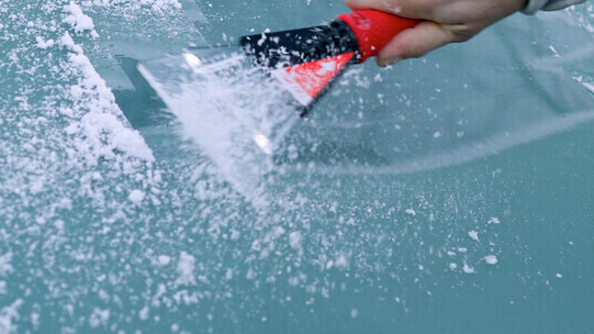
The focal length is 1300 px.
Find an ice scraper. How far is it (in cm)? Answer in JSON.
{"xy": [265, 78], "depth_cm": 81.5}
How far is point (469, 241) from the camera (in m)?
0.78
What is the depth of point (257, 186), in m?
0.76
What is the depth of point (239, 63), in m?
0.82
